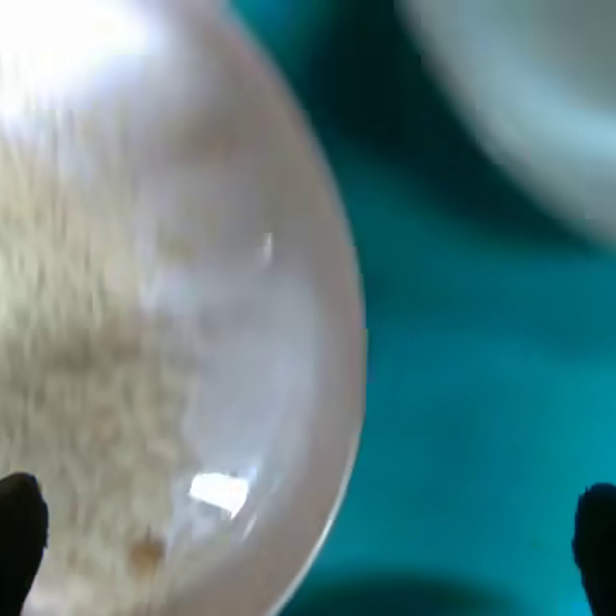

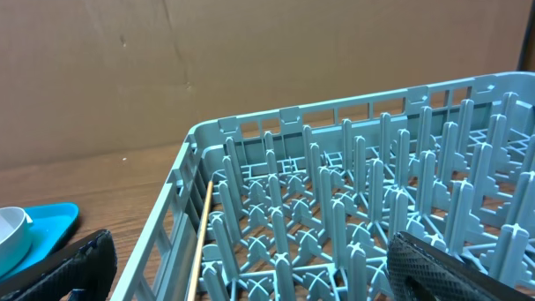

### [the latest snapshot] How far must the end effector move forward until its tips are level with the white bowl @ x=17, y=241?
8.1 inches.

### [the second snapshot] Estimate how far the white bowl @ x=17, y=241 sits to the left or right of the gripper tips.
Left by 12.0 inches.

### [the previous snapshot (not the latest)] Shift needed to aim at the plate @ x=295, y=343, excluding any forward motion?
Left by 0.1 inches and up by 0.4 inches.

